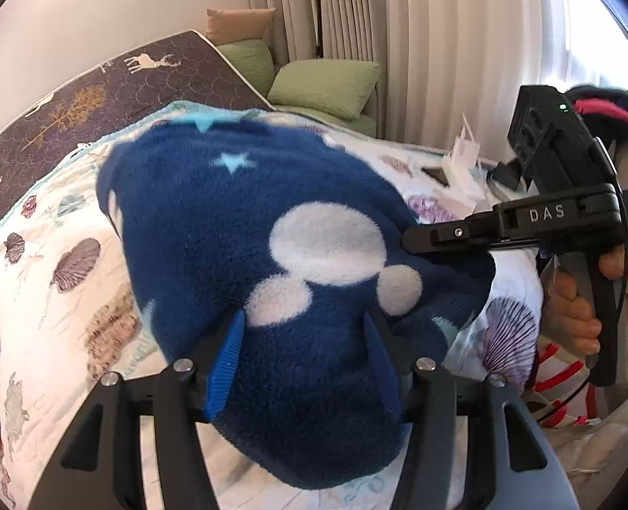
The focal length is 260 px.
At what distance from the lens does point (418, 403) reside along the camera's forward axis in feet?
0.207

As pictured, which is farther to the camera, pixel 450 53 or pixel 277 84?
pixel 277 84

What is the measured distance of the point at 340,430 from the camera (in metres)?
0.090

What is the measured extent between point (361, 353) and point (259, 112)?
0.997 metres

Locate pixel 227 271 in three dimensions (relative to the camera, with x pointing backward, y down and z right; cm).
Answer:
(-12.1, 0.8, -4.2)

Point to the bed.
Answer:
[49,246]

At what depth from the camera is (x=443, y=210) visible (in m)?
0.320

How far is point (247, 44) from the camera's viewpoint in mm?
1025

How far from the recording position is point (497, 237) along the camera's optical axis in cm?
10.6

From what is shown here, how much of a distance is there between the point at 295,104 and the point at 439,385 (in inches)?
47.79

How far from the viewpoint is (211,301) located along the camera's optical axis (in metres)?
0.116

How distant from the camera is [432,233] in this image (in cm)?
14.3

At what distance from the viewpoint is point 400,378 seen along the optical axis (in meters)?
0.071

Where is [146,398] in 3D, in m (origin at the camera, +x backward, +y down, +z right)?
(-0.061, 0.046, -0.052)

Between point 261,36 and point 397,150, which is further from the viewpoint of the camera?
point 261,36

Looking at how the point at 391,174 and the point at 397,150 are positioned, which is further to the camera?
the point at 397,150

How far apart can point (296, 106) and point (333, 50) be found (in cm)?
40.3

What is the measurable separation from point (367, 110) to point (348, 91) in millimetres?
169

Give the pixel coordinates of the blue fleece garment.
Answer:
[247, 220]
